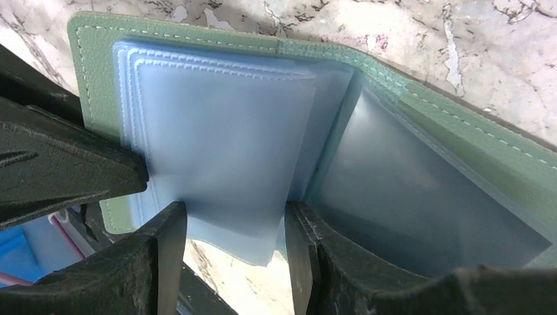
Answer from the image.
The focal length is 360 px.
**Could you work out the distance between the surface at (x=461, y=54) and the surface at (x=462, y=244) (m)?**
0.055 m

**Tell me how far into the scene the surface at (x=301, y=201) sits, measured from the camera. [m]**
0.141 m

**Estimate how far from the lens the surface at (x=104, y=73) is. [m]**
0.105 m

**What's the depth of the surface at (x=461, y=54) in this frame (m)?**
0.097 m

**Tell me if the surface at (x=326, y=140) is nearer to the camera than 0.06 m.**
No

